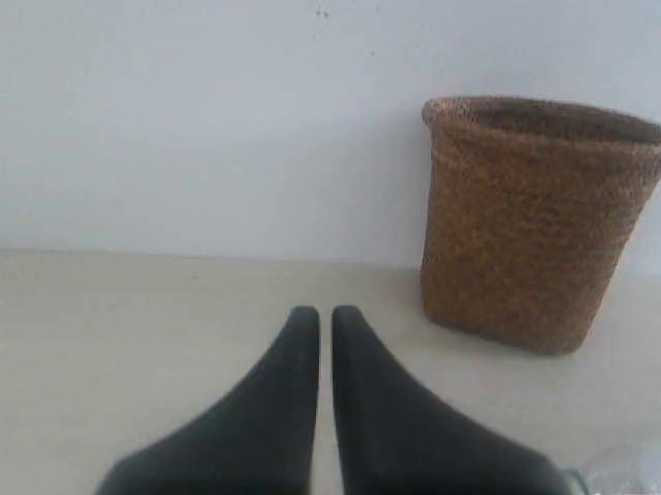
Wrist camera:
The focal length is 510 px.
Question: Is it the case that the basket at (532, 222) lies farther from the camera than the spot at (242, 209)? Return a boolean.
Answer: false

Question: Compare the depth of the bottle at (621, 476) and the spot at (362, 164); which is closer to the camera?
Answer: the bottle at (621, 476)

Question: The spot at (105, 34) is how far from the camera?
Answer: 580 millimeters

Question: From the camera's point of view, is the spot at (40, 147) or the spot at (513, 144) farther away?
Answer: the spot at (40, 147)

